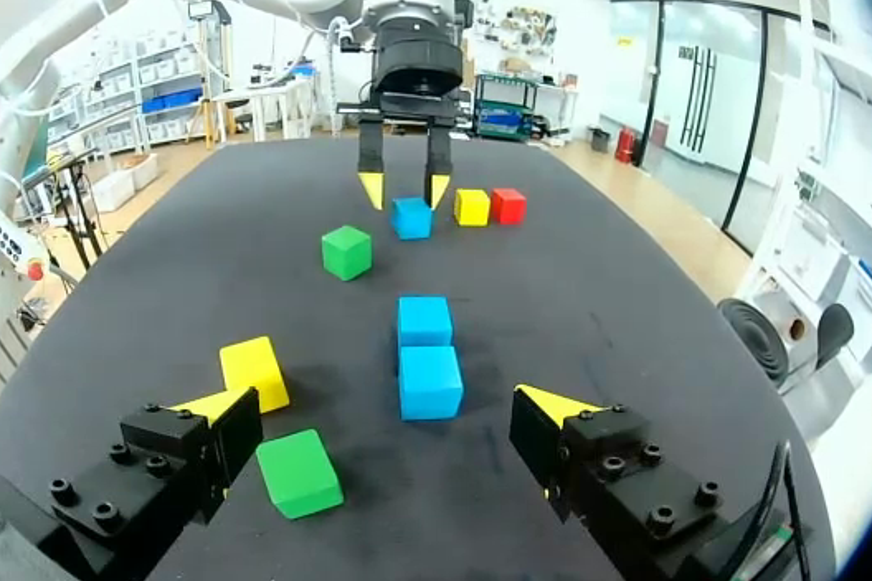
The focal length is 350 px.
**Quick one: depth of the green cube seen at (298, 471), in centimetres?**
12.3 centimetres

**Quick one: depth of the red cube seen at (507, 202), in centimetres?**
36.0 centimetres

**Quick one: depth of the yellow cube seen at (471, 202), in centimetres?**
35.1 centimetres

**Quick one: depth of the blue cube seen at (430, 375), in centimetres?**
17.1 centimetres

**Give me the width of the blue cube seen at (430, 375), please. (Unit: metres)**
0.031 metres

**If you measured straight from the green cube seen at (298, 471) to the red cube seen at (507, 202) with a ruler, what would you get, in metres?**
0.326 metres

